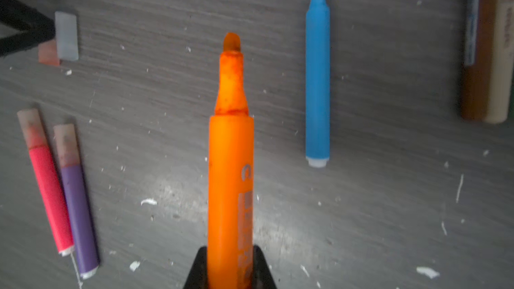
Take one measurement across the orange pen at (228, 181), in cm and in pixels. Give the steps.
Real span ≈ 1.4 cm
Edge pixels: (209, 181), (253, 181)
Span in pixels = 253 − 209 = 44 px
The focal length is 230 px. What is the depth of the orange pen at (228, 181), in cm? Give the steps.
Depth = focal length × real span / span in pixels = 230 × 1.4 / 44 = 7.3 cm
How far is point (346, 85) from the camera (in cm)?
15.8
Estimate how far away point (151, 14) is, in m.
0.188
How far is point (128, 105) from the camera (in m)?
0.199
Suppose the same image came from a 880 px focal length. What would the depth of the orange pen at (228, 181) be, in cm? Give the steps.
Depth = focal length × real span / span in pixels = 880 × 1.4 / 44 = 28.0 cm
